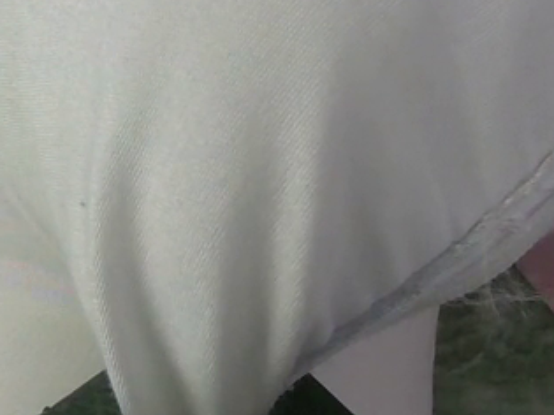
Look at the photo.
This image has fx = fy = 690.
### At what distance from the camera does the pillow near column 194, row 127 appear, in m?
0.098 meters

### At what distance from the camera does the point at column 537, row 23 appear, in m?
0.107 meters

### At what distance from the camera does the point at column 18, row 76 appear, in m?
0.120 meters

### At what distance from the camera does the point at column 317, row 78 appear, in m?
0.098 meters

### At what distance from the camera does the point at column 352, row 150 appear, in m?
0.100 meters

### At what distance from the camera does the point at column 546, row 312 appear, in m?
0.301 meters

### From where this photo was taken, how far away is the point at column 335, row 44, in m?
0.098 meters

